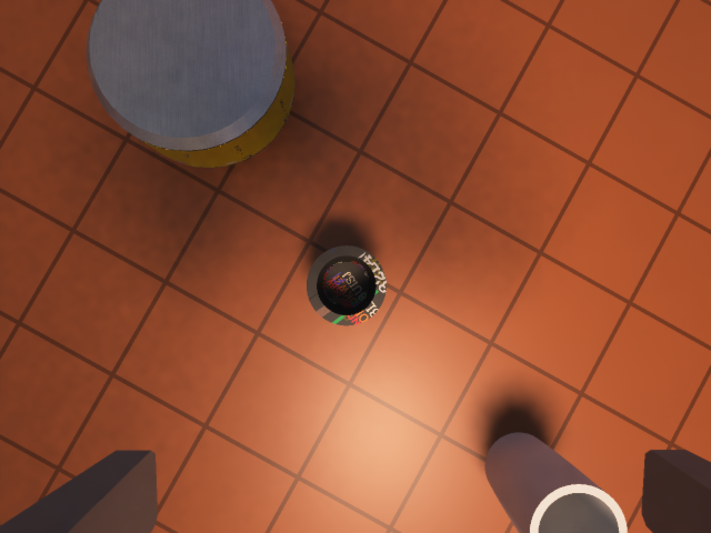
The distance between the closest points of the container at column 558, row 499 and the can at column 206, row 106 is 7.3 inches.
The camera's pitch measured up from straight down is 2°.
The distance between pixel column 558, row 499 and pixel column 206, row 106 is 9.3 inches.
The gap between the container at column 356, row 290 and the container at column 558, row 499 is 3.6 inches.
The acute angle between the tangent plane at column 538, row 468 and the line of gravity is 1°.
